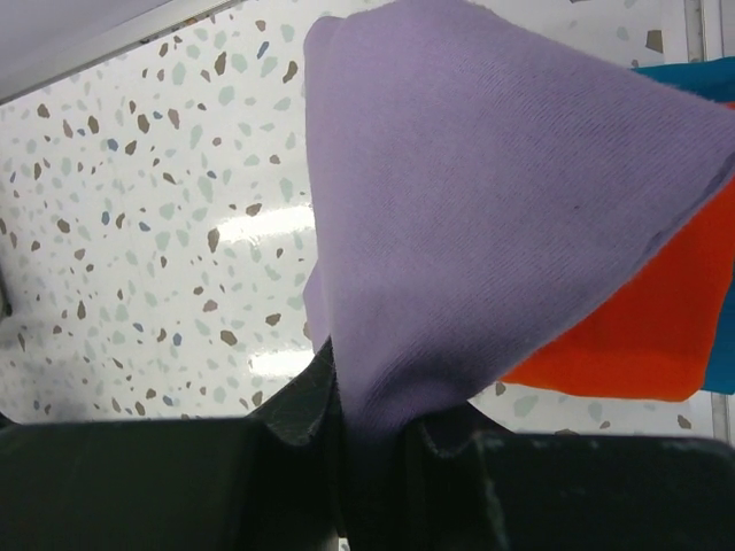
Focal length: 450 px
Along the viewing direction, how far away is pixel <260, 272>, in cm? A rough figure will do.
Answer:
around 44 centimetres
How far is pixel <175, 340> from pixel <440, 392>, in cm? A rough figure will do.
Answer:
around 47 centimetres
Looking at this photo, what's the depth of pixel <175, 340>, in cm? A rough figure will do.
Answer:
around 50 centimetres
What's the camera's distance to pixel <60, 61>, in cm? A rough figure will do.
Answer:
around 47 centimetres
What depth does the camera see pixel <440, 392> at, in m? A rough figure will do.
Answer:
around 0.09 metres
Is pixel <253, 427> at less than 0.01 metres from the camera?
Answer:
no
